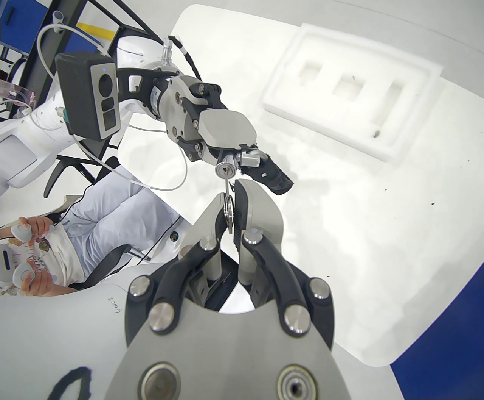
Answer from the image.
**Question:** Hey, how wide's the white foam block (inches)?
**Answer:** Close to 8.5 in.

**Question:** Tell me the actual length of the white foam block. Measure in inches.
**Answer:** I'd guess 12.6 in.

